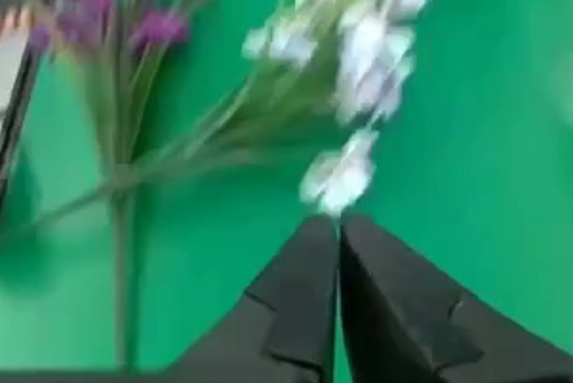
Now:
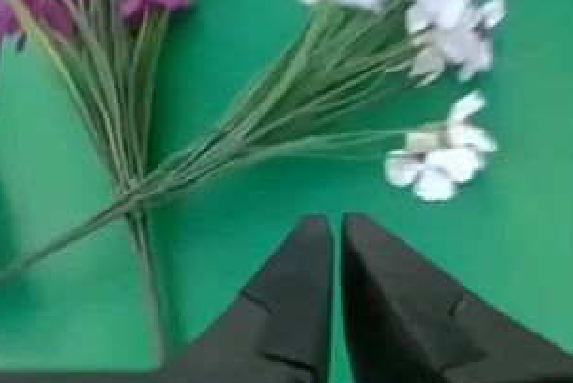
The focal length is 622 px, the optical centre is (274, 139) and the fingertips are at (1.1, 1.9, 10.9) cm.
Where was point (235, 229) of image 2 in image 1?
[190, 216]
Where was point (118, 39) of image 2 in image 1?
[125, 61]
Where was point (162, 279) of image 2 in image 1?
[131, 247]
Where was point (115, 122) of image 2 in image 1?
[113, 126]
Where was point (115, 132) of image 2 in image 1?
[111, 133]
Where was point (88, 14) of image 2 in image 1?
[104, 40]
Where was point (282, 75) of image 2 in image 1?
[232, 103]
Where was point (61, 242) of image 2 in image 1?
[63, 213]
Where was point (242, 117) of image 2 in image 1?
[203, 132]
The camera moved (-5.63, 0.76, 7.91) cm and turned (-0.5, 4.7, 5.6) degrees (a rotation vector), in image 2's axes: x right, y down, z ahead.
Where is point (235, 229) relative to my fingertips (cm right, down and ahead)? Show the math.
Match in image 1: (190, 216)
Lens distortion: small
Without the rotation = (190, 216) rotated by (0.5, -4.7, -5.6) degrees = (145, 222)
Shift in x = 145 - 235 = -90 px
Pixels from centre = 145 - 274 = -129 px
Depth = (focal length * move right - pixels from centre * move ahead) / shift = (622 * (-5.63) - (-129) * 7.91) / (-90) = (-3501.86 - (-1020.39)) / (-90) = -2481.47 / (-90) = 27.6 cm
Right of the camera = (x - centre x) * depth / focal length = (235 - 274) * 27.6 / 622 = -1.7 cm
Down from the camera = (y - centre y) * depth / focal length = (229 - 139) * 27.6 / 622 = 4.0 cm
From the fingertips = (right, down, depth) - fingertips = (-1.7, 4.0, 27.6) - (1.1, 1.9, 10.9) = (-2.8, 2.1, 16.7) cm
Is that point where the fingertips would close? no
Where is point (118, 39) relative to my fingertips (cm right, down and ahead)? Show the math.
Match in image 1: (125, 61)
Lens distortion: small
Without the rotation = (125, 61) rotated by (0.5, -4.7, -5.6) degrees = (62, 71)
Shift in x = 62 - 118 = -56 px
Pixels from centre = 62 - 274 = -212 px
Depth = (focal length * move right - pixels from centre * move ahead) / shift = (622 * (-5.63) - (-212) * 7.91) / (-56) = (-3501.86 - (-1676.92)) / (-56) = -1824.94 / (-56) = 32.6 cm
Right of the camera = (x - centre x) * depth / focal length = (118 - 274) * 32.6 / 622 = -8.2 cm
Down from the camera = (y - centre y) * depth / focal length = (39 - 139) * 32.6 / 622 = -5.2 cm
From the fingertips = (right, down, depth) - fingertips = (-8.2, -5.2, 32.6) - (1.1, 1.9, 10.9) = (-9.3, -7.1, 21.7) cm
Is that point where the fingertips would close? no
